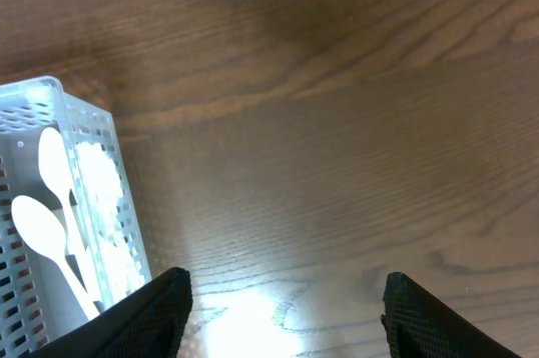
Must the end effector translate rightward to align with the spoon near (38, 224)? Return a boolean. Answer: False
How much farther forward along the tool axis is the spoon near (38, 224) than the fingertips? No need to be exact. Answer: Around 17 centimeters forward.
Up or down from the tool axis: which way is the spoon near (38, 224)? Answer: Go down.
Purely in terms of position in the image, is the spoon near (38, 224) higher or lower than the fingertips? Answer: The spoon near (38, 224) is higher in the image.
